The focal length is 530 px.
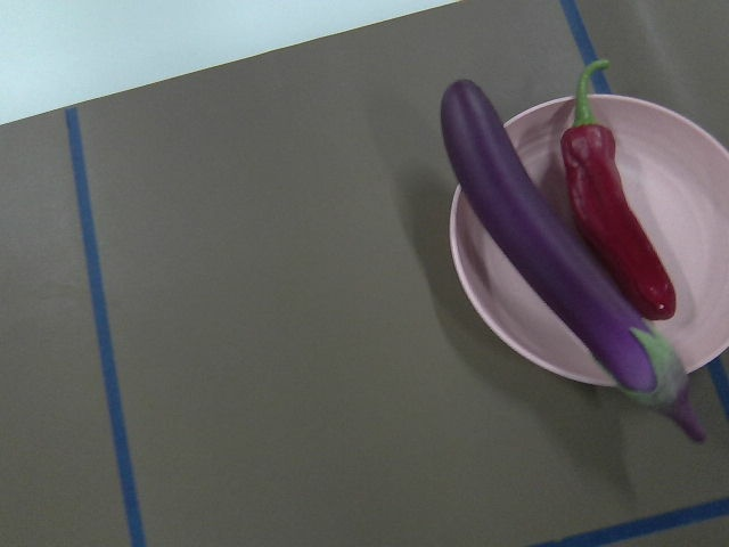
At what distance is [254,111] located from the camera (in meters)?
0.42

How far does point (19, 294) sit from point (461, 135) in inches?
13.48

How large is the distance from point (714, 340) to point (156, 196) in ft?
1.32

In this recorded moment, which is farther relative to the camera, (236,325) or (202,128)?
(202,128)

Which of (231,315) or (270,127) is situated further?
(270,127)

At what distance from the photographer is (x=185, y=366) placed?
1.233 feet

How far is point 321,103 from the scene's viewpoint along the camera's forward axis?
1.357 ft

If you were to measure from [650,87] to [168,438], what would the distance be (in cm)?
43.3

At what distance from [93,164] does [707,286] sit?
460 mm

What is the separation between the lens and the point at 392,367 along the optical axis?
0.36 meters

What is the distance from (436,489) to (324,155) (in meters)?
0.25

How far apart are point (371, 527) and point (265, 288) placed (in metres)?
0.18

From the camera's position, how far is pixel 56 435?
1.220 feet

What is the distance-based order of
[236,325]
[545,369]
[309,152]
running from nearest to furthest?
1. [545,369]
2. [236,325]
3. [309,152]

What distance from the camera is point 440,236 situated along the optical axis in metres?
0.38

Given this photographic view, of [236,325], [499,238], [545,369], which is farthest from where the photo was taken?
[236,325]

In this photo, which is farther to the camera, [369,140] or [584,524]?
[369,140]

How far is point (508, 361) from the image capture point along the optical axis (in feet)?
1.18

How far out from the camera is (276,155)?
16.04 inches

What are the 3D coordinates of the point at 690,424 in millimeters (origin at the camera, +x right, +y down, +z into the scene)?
(191, 87, 309)

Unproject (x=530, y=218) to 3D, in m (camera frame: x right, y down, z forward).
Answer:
(0.100, -0.035, 0.320)

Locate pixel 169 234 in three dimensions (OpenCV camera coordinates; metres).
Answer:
(-0.148, -0.031, 0.400)

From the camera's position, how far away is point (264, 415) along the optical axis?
1.195 ft
